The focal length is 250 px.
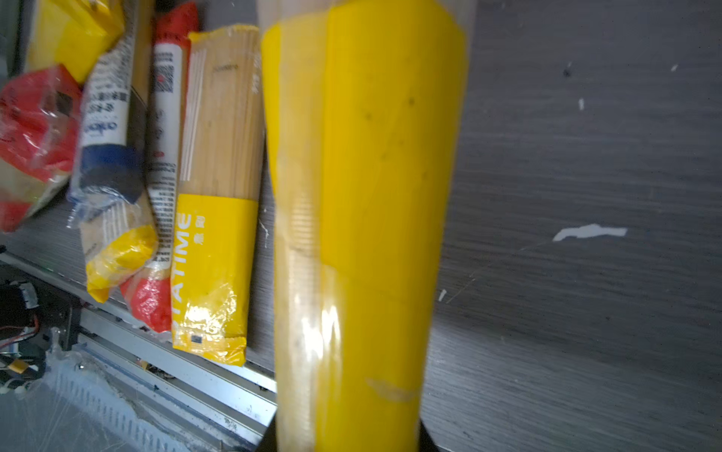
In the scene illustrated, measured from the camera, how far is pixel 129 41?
0.21 m

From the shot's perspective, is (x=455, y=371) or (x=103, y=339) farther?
(x=103, y=339)

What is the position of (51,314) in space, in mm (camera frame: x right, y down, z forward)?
(-370, 102, 316)

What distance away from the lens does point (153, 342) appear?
10.73 inches

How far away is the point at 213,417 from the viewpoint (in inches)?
9.27

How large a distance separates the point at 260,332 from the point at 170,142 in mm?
180

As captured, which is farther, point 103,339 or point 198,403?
point 103,339

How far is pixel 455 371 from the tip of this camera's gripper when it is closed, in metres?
0.12

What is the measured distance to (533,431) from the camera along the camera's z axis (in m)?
0.15

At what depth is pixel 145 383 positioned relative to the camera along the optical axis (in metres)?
0.27

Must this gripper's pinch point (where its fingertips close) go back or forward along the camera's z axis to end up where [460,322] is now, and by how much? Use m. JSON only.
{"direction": "forward", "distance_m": 0.076}

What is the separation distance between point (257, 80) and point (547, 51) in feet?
0.67

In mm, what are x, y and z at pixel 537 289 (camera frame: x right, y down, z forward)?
(119, 36, 156)

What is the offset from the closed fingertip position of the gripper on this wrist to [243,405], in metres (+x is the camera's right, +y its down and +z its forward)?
(-0.090, 0.098, 0.131)

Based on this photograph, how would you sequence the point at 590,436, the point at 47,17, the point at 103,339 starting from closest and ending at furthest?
the point at 590,436 < the point at 47,17 < the point at 103,339

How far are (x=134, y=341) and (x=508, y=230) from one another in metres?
0.38

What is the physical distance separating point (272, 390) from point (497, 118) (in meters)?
0.26

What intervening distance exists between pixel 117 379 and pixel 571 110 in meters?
0.47

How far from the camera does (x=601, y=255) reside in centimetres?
14.6

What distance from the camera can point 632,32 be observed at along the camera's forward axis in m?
0.14

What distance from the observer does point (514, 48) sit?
0.16 m

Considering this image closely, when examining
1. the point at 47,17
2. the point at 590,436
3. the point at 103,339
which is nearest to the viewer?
the point at 590,436

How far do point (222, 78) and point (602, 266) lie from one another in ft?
0.96

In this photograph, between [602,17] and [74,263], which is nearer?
[602,17]

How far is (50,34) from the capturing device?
19.9 centimetres

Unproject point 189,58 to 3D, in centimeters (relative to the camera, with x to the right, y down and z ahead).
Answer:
(-14.1, -14.4, 22.9)

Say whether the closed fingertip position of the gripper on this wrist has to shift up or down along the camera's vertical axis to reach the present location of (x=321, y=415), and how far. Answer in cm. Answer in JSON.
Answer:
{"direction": "up", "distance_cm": 1.6}
